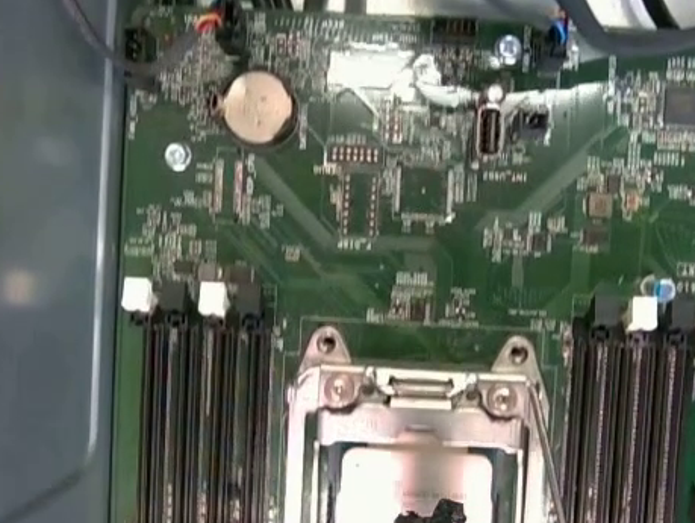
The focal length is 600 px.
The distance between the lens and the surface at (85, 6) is 0.164 m.
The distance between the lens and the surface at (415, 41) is 0.178 m.
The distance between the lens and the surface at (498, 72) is 0.176 m.
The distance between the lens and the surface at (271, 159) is 0.180 m.
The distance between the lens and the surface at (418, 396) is 0.170 m.
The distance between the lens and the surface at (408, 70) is 0.178 m.
